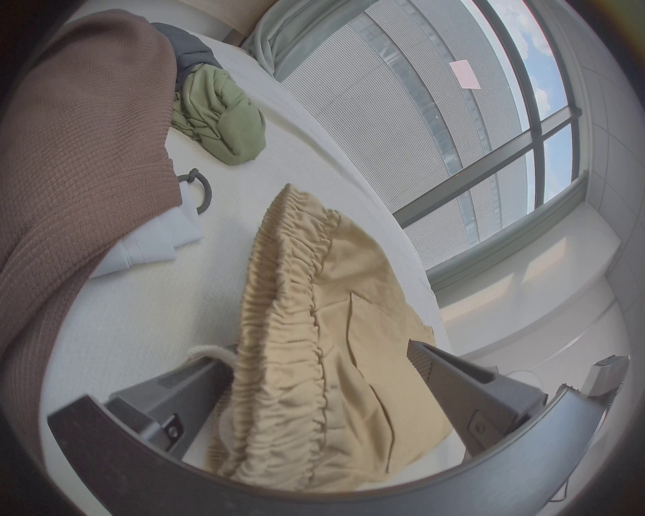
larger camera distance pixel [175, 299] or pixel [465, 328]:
pixel [465, 328]
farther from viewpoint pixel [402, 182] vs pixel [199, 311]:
pixel [402, 182]
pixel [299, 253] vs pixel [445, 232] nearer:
pixel [299, 253]
